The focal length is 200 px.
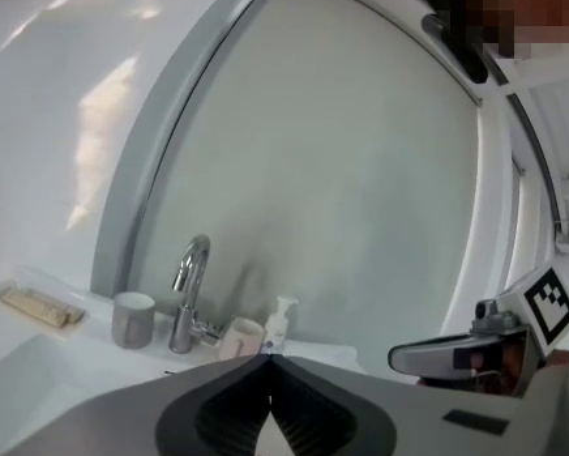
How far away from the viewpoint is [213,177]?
22.68 inches

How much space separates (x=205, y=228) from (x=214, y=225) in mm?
29

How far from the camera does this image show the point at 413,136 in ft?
2.72

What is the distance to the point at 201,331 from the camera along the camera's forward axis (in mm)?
352

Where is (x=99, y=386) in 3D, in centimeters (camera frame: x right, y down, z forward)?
(-37.5, 30.8, 21.8)

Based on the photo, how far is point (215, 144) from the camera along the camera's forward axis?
0.58 m

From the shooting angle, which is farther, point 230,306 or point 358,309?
point 358,309

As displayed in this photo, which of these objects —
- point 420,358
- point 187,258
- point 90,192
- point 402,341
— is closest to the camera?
point 420,358

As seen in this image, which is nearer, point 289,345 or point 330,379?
point 330,379

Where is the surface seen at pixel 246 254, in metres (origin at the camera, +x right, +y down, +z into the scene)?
(-0.118, 0.079, 0.592)

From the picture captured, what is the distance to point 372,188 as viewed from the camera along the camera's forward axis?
73.9cm

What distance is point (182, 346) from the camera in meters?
0.34

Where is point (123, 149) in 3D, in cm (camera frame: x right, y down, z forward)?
(-37.3, -20.2, 37.6)

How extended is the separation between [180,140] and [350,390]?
0.69 metres

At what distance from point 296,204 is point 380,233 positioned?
0.36 metres

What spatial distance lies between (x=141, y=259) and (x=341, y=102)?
896mm

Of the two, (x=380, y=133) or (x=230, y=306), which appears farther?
(x=380, y=133)

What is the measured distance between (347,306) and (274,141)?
25.07 inches

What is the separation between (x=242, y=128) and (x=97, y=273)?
0.59 meters

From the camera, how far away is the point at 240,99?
1.999 ft

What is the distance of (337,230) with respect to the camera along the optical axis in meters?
0.69

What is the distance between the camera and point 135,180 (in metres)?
0.47

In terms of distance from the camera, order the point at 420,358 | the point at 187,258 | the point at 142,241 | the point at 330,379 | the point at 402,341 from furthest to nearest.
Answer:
the point at 402,341 > the point at 142,241 > the point at 187,258 > the point at 420,358 > the point at 330,379
